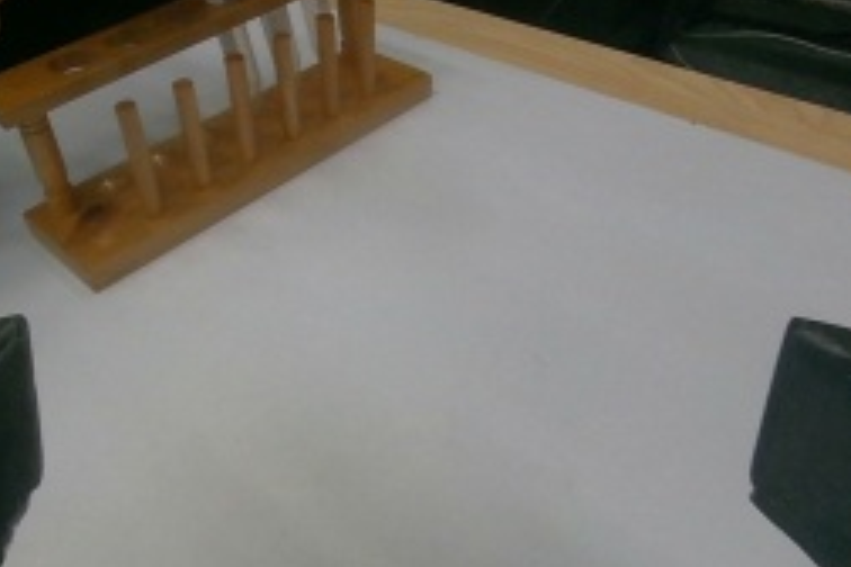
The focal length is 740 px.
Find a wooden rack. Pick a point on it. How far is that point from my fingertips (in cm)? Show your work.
Where the fingertips would meet: at (377, 345), depth ~ 11.2 cm
Wooden rack: at (109, 221), depth ~ 36.0 cm
Forward = object depth - fingertip depth = 36.0 - 11.2 = 24.8 cm
Right of the fingertips ~ -11.2 cm
Down from the fingertips ~ -4.7 cm
Straight-line distance = sqrt(forward**2 + right**2 + down**2) = sqrt(24.8**2 + (-11.2)**2 + (-4.7)**2) = 27.6 cm
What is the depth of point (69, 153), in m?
0.444
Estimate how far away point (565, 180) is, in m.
0.377
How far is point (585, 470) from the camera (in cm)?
25.4
